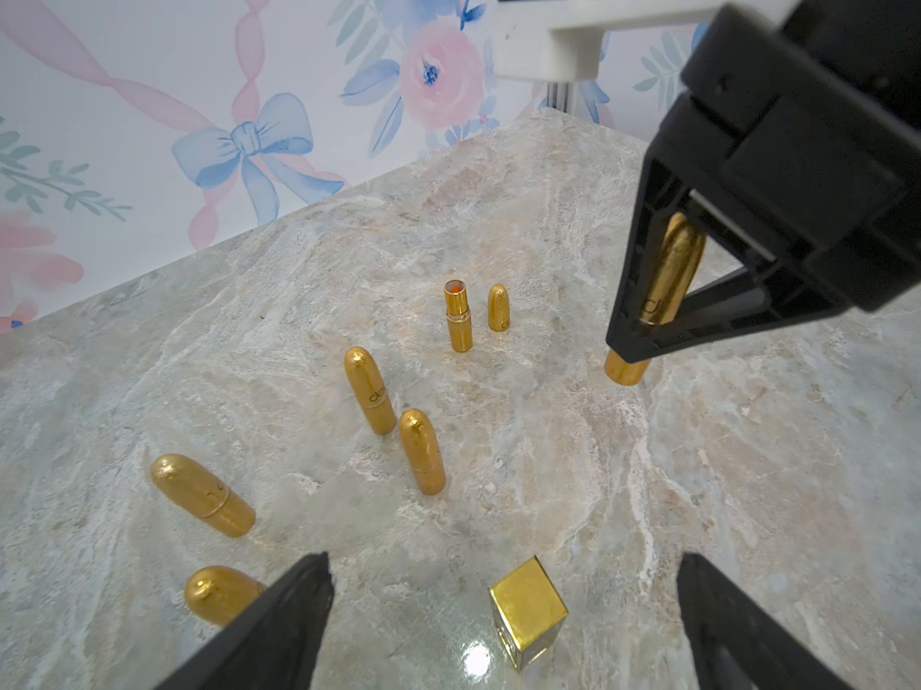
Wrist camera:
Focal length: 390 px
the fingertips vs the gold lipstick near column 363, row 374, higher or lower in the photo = lower
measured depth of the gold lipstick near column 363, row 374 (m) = 0.240
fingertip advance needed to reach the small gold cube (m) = 0.027
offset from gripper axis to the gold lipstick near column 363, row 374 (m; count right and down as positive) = (-0.087, 0.035)
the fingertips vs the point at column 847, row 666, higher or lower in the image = higher
